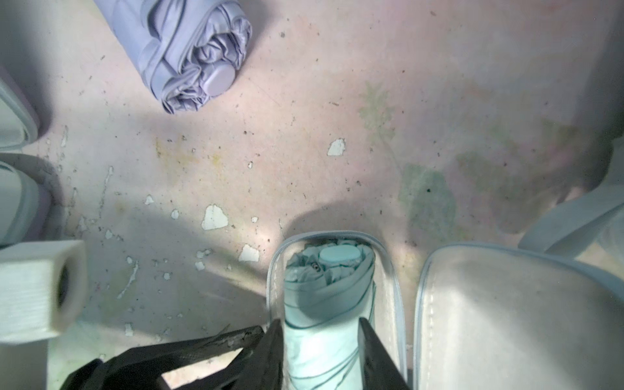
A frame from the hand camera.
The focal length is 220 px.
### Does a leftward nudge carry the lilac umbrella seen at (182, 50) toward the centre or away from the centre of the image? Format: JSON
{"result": "away from the centre"}

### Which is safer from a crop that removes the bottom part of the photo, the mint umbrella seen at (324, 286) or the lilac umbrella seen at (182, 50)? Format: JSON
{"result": "the lilac umbrella"}

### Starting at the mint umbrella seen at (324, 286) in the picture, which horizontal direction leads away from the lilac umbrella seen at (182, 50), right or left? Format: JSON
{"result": "right"}

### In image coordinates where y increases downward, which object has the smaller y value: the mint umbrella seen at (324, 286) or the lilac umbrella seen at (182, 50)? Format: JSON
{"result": "the lilac umbrella"}

